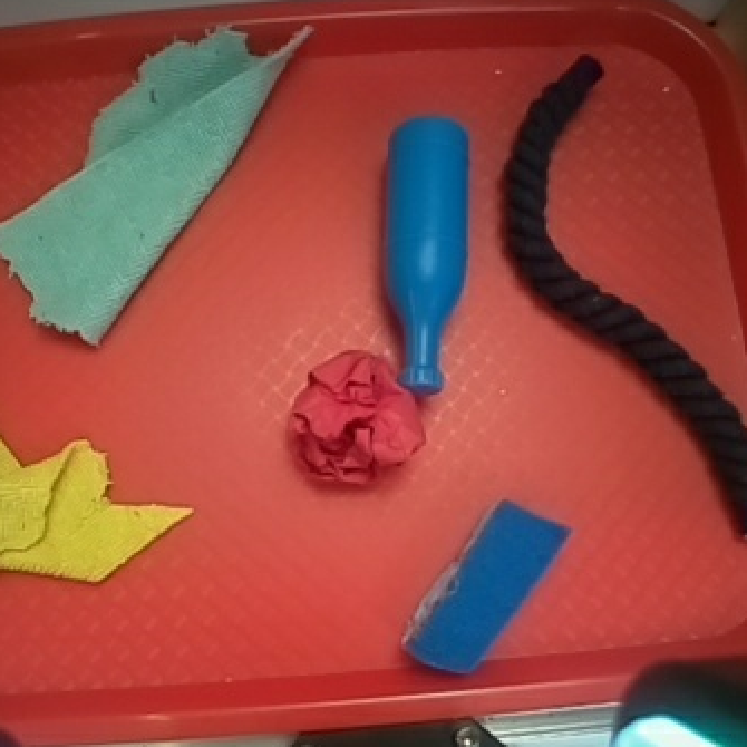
| the blue bottle maximum length (centimetres) | 10.7 |
| estimated width of the blue bottle (centimetres) | 3.0 |
| the blue bottle camera range (centimetres) | 27.2 |
